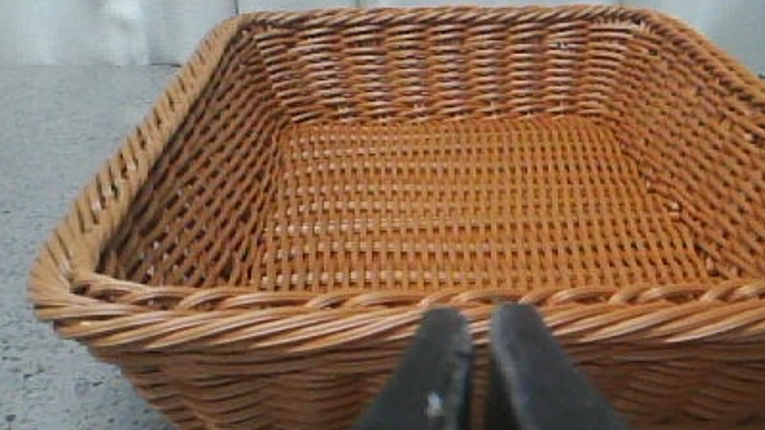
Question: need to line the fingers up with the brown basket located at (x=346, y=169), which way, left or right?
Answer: left

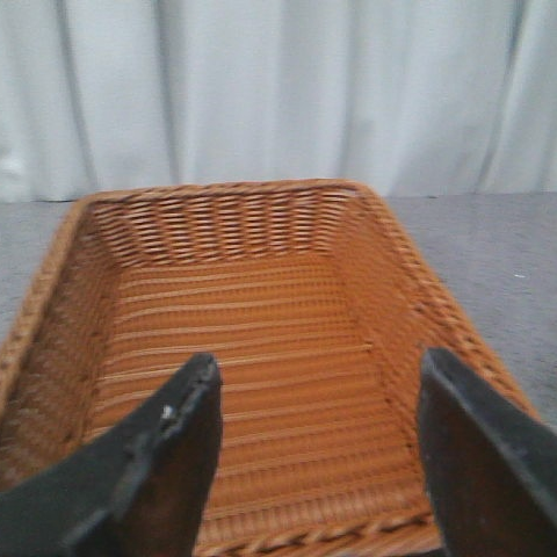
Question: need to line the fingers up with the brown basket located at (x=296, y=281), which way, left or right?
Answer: left

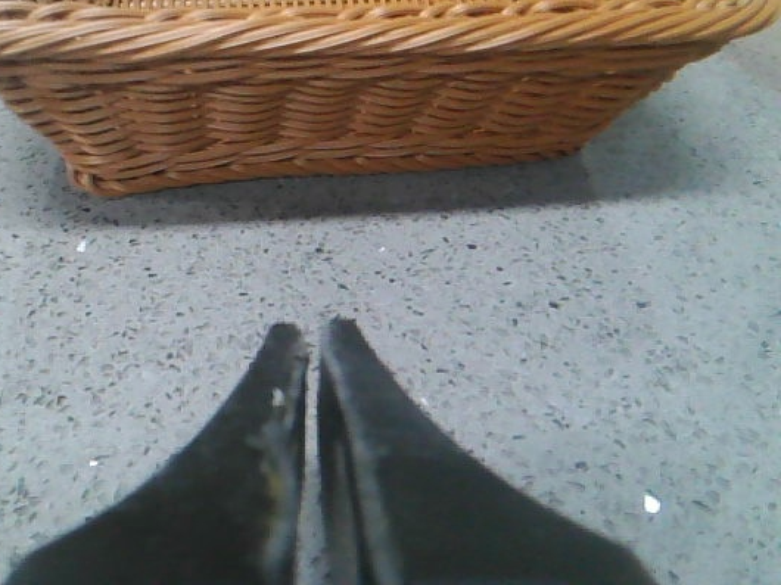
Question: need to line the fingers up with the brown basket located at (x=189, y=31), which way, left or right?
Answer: left

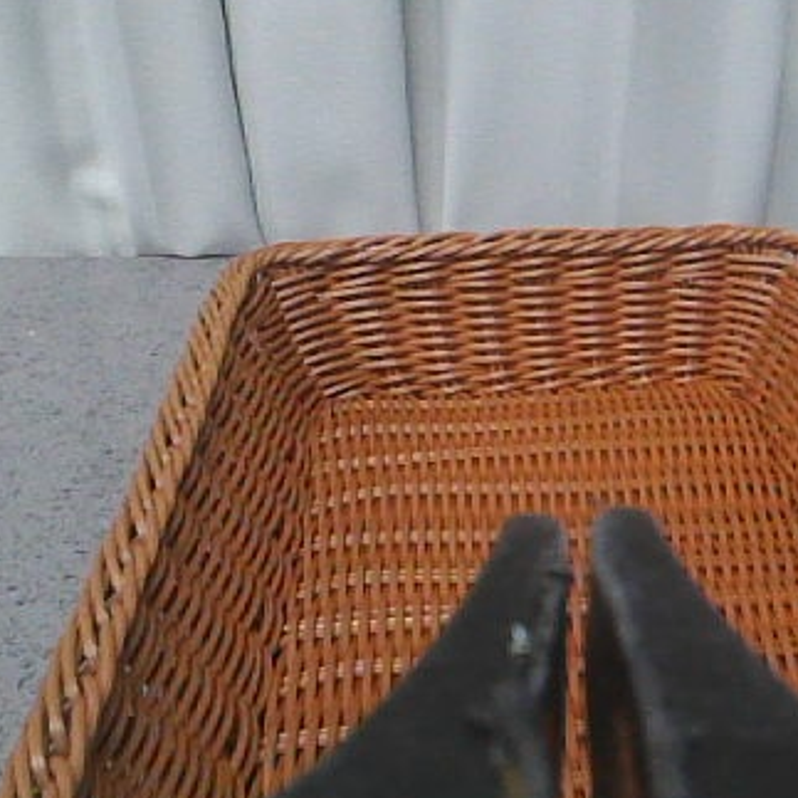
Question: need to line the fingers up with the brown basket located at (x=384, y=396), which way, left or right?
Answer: left

